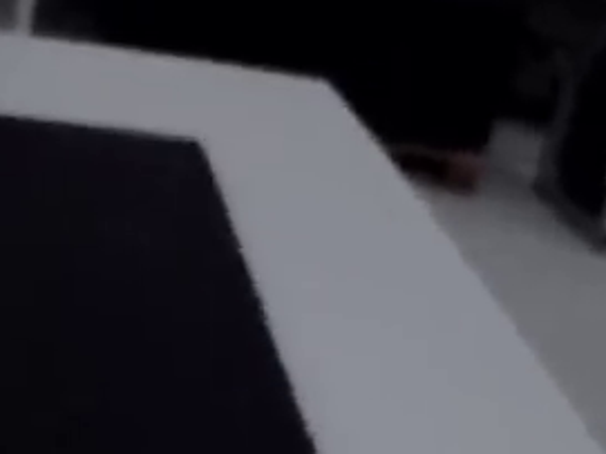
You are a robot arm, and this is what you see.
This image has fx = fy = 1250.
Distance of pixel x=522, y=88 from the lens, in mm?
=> About 4204 mm.
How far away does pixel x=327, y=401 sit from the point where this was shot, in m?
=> Its depth is about 0.627 m.
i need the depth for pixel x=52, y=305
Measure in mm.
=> 621 mm or so.
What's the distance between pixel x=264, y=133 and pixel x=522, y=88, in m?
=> Somewhere around 3.317 m.
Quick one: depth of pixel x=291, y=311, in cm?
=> Maybe 71.2 cm.
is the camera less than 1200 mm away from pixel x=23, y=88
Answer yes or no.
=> yes
